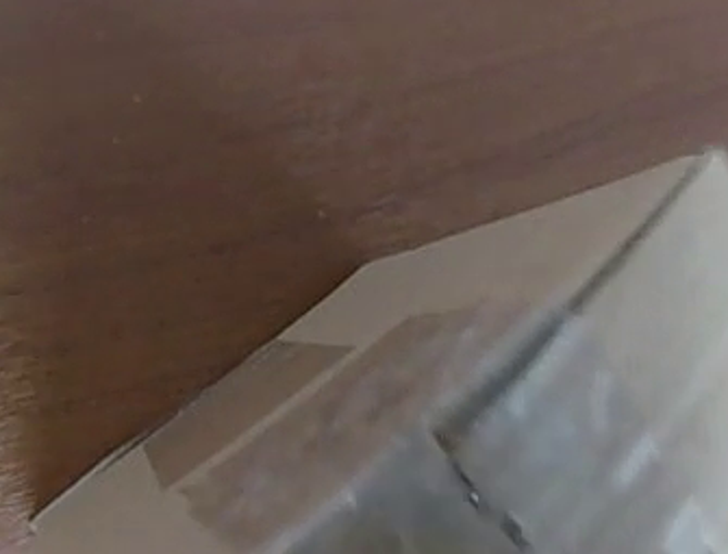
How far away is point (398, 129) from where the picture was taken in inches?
11.85

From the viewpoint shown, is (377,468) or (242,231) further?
(242,231)

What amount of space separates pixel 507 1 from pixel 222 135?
120 millimetres

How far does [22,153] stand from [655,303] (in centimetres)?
19.6

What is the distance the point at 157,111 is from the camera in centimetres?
27.3

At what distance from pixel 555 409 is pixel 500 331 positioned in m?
0.014

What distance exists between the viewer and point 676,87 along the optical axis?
347 millimetres

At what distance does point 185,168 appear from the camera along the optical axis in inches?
10.80

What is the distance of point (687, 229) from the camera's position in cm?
13.3

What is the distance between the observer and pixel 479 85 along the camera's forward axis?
1.030 feet

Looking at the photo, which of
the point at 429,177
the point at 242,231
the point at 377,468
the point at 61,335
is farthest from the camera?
the point at 429,177

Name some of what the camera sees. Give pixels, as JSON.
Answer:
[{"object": "glossy clear tape strip", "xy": [474, 474]}]

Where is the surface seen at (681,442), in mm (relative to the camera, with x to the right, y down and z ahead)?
(47, 25, 128)

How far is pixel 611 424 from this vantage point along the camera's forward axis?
12.4 centimetres

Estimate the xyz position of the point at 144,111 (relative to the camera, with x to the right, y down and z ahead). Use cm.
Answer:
(-6.7, -5.0, 27.2)

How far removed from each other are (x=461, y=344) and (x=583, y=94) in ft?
0.716

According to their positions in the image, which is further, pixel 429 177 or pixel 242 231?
pixel 429 177

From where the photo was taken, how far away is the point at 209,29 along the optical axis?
282 millimetres
